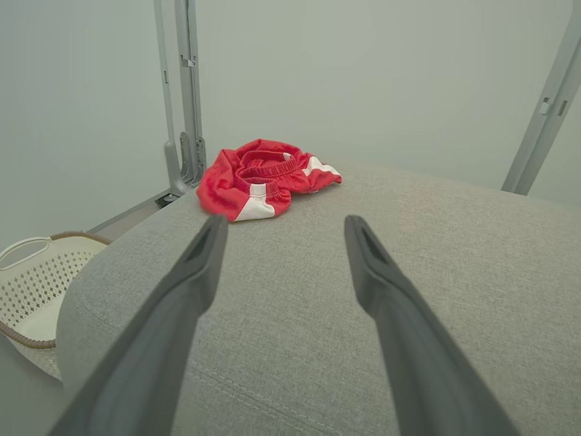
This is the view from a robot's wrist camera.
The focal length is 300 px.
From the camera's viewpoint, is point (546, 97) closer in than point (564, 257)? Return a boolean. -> false
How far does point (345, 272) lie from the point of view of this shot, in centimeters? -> 30.4 cm
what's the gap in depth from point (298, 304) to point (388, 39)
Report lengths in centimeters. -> 46.4 cm
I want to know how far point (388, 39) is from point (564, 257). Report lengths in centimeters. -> 64.2 cm
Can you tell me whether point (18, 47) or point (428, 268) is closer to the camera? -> point (428, 268)
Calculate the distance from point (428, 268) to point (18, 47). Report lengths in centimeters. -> 81.4 cm
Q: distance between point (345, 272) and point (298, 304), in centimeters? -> 6.2 cm
